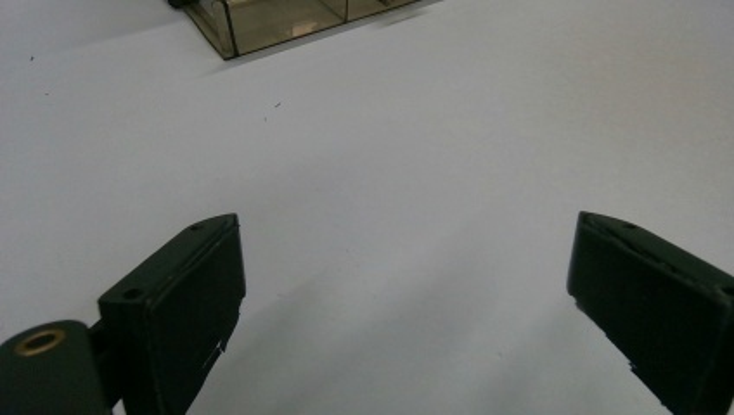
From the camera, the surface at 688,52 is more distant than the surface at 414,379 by 13.3 cm.
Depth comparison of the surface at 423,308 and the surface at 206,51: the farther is the surface at 206,51.
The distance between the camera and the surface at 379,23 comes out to 23.8 cm.
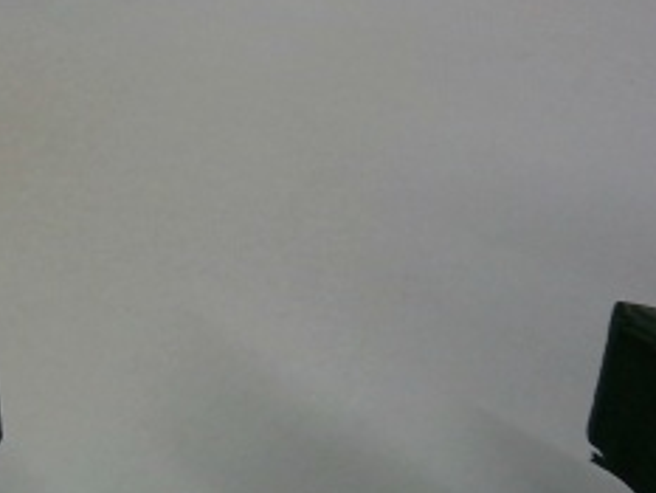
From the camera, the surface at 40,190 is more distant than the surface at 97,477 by 6.6 cm.
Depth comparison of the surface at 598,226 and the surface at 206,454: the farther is the surface at 598,226.
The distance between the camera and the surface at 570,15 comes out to 21.1 cm.
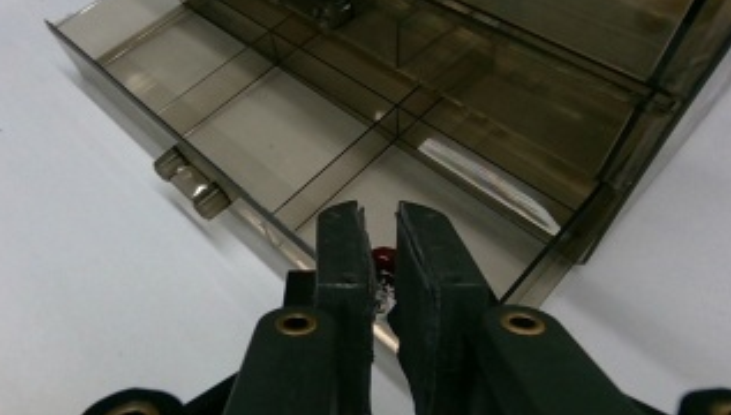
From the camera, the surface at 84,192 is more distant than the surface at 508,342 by 13.1 cm.
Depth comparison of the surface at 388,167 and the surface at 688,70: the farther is the surface at 388,167.
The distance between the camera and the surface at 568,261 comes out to 16.4 cm.
